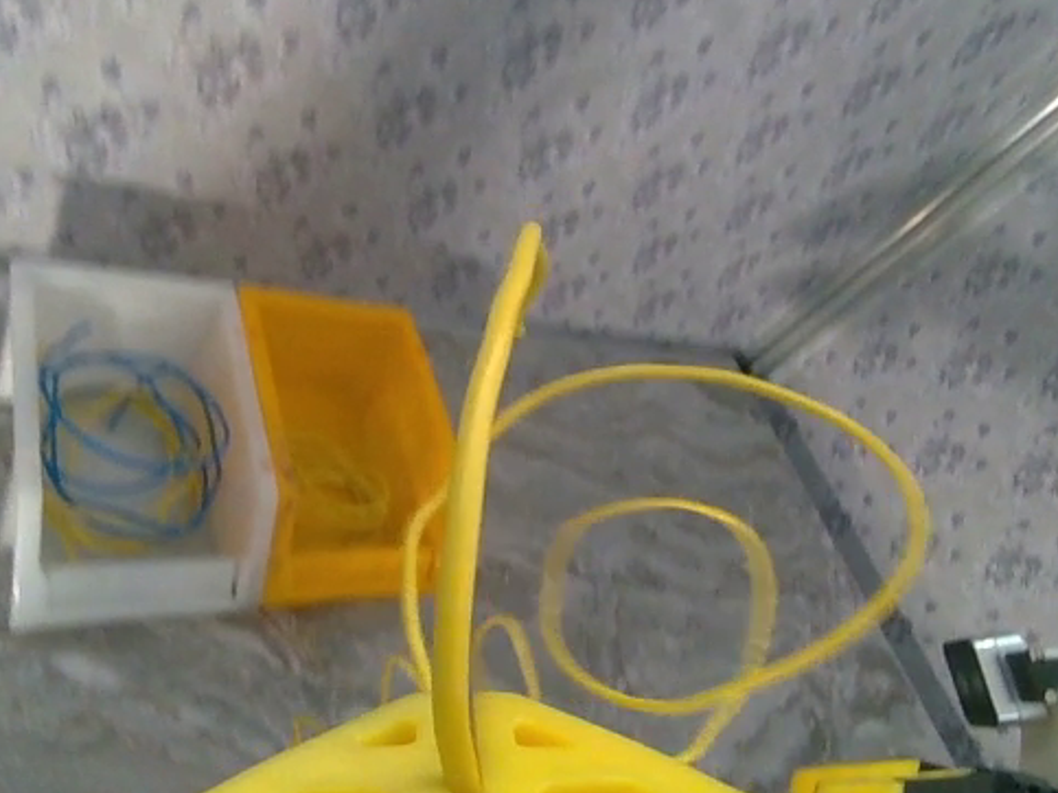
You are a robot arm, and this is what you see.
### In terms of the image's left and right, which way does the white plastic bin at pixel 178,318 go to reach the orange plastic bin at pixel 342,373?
right

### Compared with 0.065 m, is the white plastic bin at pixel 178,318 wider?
Yes.

